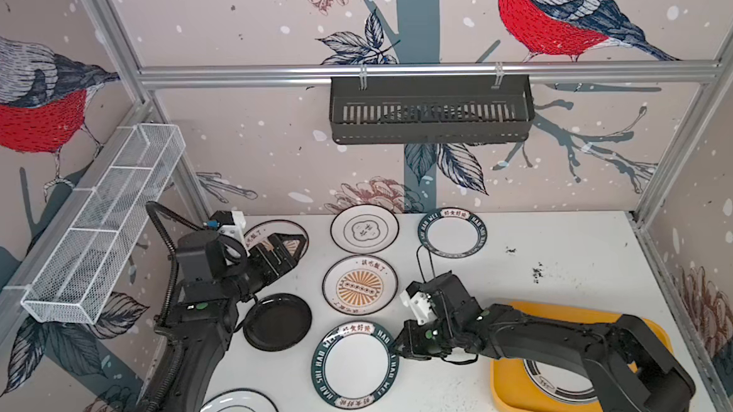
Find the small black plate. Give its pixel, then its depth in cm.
(275, 323), 100.3 cm
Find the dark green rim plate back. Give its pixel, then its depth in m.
(451, 233), 1.189 m
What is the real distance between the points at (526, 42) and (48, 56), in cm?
85.3
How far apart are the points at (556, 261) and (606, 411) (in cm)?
64.0
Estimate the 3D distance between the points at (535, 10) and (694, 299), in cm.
73.2
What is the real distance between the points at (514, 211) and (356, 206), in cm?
42.9
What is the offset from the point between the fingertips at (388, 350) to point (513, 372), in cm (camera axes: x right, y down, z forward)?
24.7, 4.2, -0.1
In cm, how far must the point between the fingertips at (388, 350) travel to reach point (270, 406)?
25.3
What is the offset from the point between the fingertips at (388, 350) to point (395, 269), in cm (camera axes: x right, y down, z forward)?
1.0, -15.6, 20.3
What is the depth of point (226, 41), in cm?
90.7
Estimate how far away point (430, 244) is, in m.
1.15
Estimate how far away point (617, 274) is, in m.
1.10
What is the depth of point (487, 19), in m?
0.89
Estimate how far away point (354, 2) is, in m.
0.87
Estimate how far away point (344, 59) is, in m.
0.95
